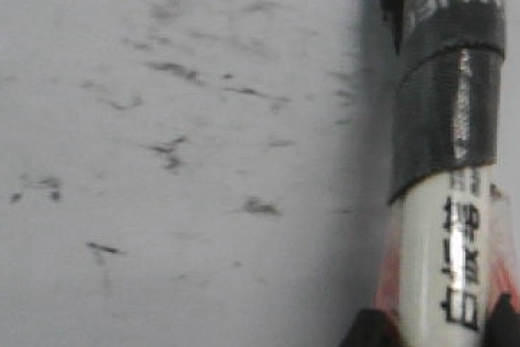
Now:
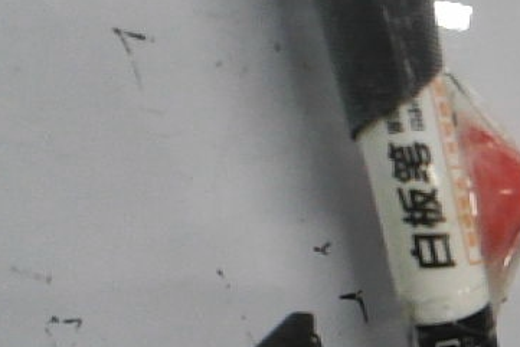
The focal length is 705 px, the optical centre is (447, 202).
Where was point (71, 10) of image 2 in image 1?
[47, 225]
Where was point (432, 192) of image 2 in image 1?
moved
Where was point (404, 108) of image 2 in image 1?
moved
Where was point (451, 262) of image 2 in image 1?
moved
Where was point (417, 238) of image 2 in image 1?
moved
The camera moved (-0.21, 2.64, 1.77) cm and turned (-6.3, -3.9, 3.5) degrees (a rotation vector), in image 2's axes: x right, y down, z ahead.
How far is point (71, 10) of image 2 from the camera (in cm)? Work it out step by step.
In image 1: (47, 225)
Lens distortion: small
Without the rotation = (47, 225) rotated by (6.3, 3.9, -3.5) degrees = (108, 170)
Shift in y = 170 − 10 = 160 px
Pixels from centre = 170 − 202 = -32 px
Depth = (focal length × move down − pixels from centre × move ahead) ÷ shift = (705 × 2.64 − (-32) × 1.77) ÷ 160 = (1861.2 − (-56.64)) ÷ 160 = 1917.84 ÷ 160 = 12.0 cm
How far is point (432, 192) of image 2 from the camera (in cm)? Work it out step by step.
In image 1: it moved, so can't triangulate
Depth by eye ≈ 10.9 cm
